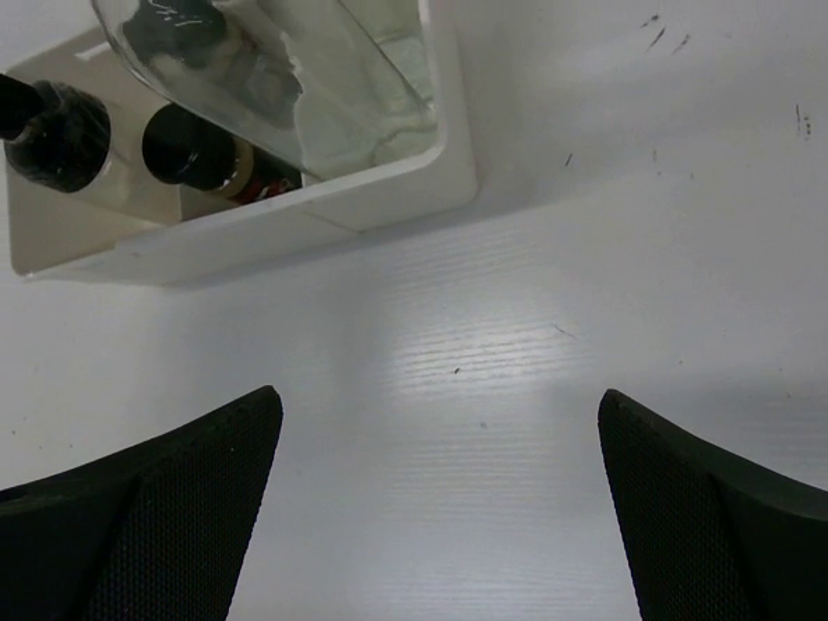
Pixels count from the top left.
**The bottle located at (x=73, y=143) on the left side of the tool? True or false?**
true

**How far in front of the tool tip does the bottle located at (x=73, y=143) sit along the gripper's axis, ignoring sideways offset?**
18.4 cm more.

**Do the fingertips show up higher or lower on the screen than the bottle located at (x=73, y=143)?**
The fingertips are lower in the shot.

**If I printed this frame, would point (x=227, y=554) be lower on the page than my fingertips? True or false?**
True.

